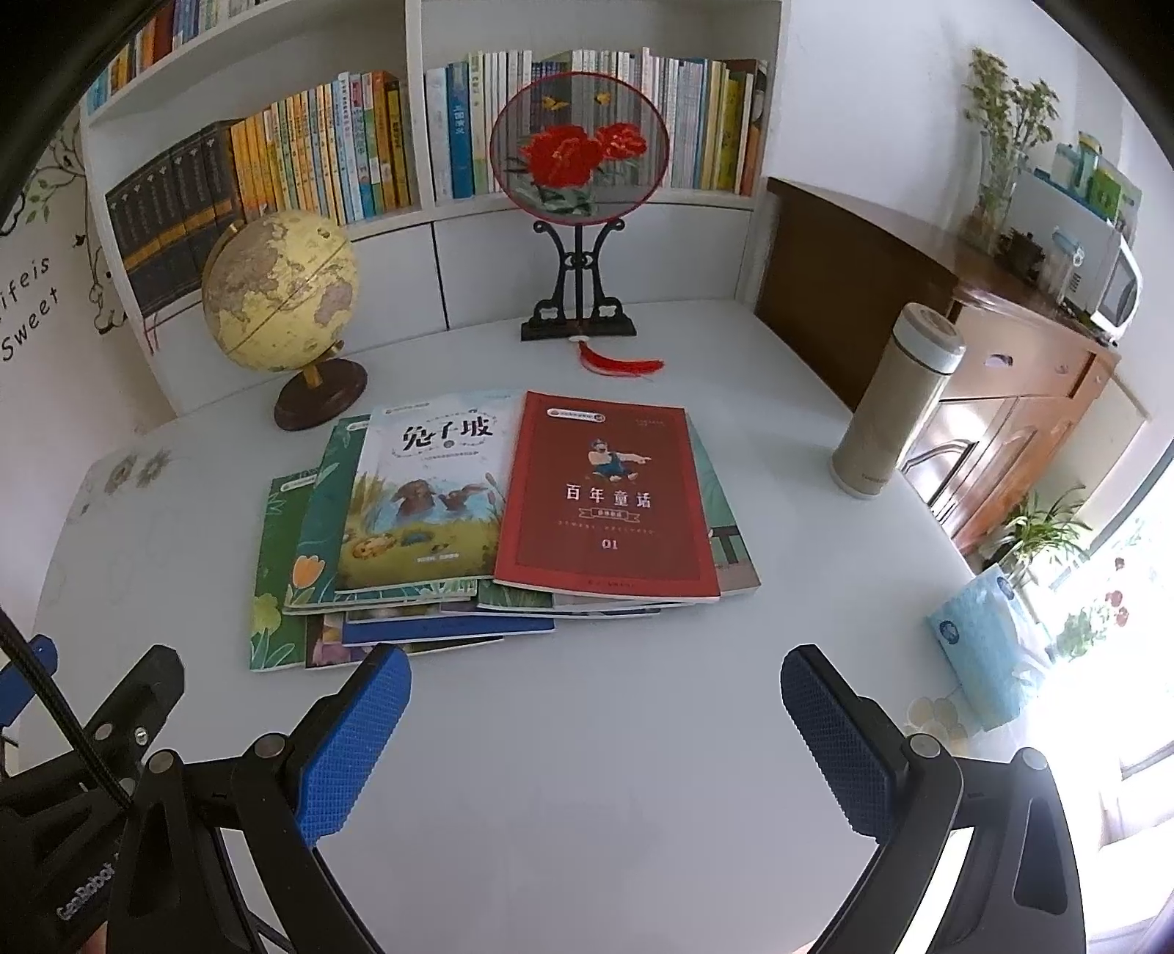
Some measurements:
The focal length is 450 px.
(1) width of the red book?
A. 31.2 centimeters
B. 16.5 centimeters
Solution: B
(2) Estimate the distance that separates the red book at (606, 500) and the round fan at (580, 147).
A. 76.6 centimeters
B. 40.7 centimeters
Solution: B
(3) How much distance separates the camera from the round fan?
A. 38.4 centimeters
B. 19.2 centimeters
Solution: A
